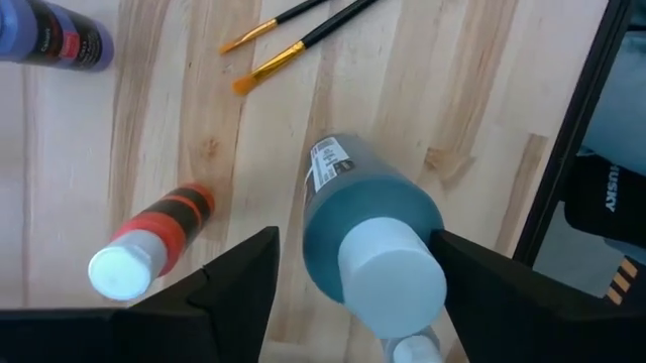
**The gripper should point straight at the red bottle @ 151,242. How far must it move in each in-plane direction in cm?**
Left: 9.4 cm and down: 2.4 cm

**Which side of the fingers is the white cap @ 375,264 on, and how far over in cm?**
Right: 0.2 cm

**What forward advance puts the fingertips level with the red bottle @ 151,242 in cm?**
Approx. 4.0 cm

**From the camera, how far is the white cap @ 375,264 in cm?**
Approx. 7.8 cm

